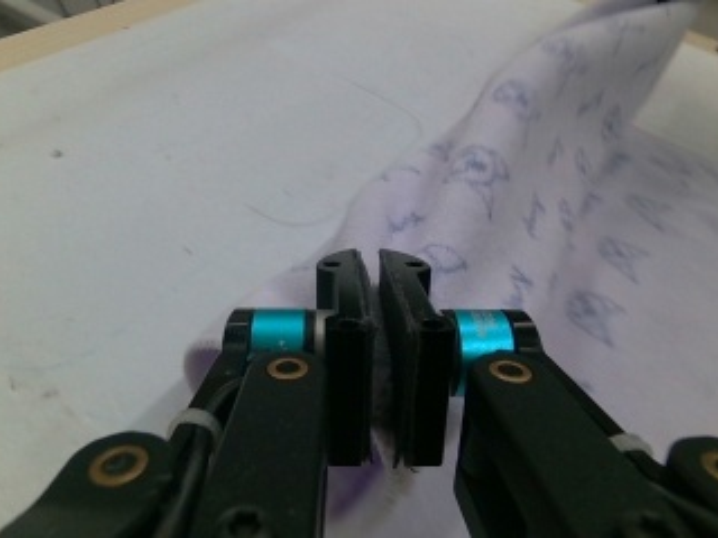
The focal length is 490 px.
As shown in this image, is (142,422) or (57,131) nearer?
(142,422)

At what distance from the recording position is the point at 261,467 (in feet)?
0.176

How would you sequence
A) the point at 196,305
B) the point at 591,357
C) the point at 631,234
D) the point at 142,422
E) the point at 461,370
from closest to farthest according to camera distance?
1. the point at 461,370
2. the point at 142,422
3. the point at 196,305
4. the point at 591,357
5. the point at 631,234

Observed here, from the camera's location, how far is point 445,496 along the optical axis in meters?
0.178

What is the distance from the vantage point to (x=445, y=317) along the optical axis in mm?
86

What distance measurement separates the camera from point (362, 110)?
332 millimetres

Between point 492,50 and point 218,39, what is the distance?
23.5 centimetres

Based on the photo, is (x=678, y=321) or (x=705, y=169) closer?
(x=678, y=321)

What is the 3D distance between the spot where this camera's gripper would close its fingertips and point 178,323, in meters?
0.116

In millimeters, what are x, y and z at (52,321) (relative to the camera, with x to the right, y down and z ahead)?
(-126, 22, 189)

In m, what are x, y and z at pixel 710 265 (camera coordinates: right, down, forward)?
(0.200, -0.002, 0.294)

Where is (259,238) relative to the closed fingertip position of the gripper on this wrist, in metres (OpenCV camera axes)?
(-0.051, -0.023, 0.125)

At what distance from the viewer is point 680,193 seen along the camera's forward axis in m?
0.337

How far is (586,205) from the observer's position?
1.008 feet

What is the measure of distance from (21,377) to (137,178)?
11.9cm

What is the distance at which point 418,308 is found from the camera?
0.090m

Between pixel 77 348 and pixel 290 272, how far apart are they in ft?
0.305

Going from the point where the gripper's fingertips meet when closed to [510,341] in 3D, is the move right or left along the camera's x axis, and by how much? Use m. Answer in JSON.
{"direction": "right", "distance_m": 0.025}

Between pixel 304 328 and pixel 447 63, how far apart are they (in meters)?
0.370

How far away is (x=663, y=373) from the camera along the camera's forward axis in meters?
0.235

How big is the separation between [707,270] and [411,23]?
1.006 feet

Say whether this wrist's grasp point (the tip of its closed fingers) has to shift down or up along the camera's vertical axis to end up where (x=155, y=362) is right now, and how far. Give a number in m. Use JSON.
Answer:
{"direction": "down", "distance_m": 0.029}

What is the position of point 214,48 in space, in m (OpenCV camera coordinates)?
(-0.108, -0.164, 0.352)

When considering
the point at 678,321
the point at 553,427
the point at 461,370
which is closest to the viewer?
the point at 553,427

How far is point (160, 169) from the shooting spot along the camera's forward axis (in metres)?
0.258

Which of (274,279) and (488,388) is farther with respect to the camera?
(274,279)

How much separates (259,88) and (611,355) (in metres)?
0.264
